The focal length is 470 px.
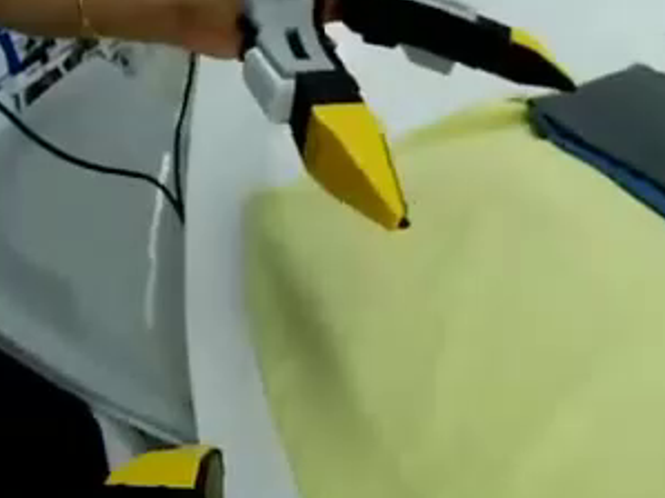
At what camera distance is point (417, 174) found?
1.071 ft

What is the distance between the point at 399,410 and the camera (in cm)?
19.8

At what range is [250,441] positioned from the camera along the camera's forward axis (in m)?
0.211

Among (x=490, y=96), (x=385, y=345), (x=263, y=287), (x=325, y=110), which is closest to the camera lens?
(x=325, y=110)

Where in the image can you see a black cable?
(96, 167)

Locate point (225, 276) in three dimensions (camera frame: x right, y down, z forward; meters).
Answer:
(-0.073, 0.018, 0.315)

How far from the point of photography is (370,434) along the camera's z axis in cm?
19.4

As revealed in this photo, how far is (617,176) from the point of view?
0.257m

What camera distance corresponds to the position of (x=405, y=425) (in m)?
0.191

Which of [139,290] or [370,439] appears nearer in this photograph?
[370,439]

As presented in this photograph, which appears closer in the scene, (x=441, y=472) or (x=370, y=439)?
(x=441, y=472)

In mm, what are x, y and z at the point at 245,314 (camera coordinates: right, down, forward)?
(-53, 39, 280)

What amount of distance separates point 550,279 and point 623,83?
0.249m

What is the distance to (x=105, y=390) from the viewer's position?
22.6cm

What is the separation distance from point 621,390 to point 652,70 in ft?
1.152

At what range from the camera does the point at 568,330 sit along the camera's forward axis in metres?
0.195

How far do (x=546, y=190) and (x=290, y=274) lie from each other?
168 millimetres
